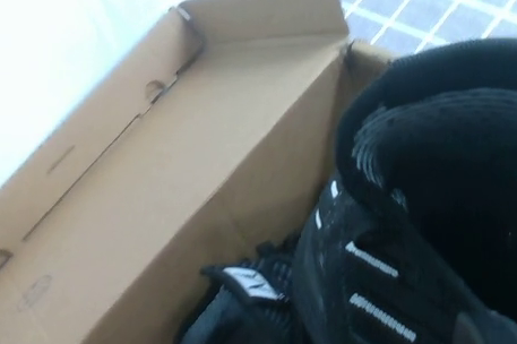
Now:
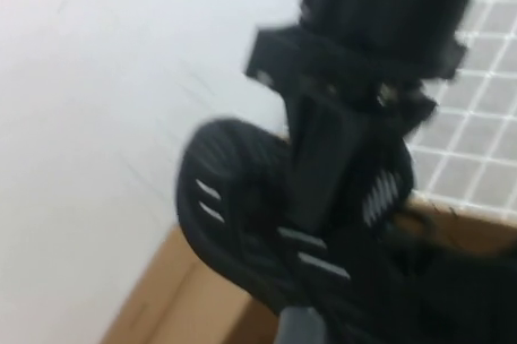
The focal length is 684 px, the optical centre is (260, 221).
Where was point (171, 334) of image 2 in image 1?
[105, 190]
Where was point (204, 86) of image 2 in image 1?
out of view
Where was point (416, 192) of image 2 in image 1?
hidden
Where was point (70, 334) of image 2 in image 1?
out of view
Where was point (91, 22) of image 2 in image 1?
out of view
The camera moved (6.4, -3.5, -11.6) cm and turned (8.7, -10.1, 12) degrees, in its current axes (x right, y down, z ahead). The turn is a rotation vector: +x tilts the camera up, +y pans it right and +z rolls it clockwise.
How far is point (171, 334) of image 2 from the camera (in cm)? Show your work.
Match in image 1: (105, 190)
Lens distortion: small
With the camera's turn undone = (105, 190) rotated by (-8.7, 10.1, -12) degrees = (235, 313)
Disparity in x = 235 − 171 = 64 px
Pixels from centre = 235 − 260 = -25 px
Depth = (focal length × move right − pixels from centre × move ahead) / disparity = (684 × 6.4 − (-25) × (-11.6)) / 64 = (4377.6 − 290) / 64 = 4087.6 / 64 = 63.9 cm
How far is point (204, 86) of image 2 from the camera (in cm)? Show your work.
Match in image 1: out of view, so can't triangulate
Depth ≈ 71.7 cm
